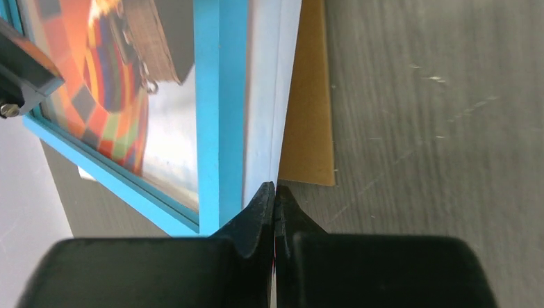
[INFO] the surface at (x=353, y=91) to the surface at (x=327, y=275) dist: 0.14 metres
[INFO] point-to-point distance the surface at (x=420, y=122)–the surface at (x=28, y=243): 0.61 metres
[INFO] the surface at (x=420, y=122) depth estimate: 0.14 metres
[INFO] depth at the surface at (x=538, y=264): 0.12 metres
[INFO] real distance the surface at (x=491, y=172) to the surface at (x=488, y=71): 0.04 metres
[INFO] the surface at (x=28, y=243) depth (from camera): 0.50 metres
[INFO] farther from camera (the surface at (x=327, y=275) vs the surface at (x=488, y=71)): the surface at (x=488, y=71)
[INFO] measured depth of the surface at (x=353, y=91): 0.15 metres
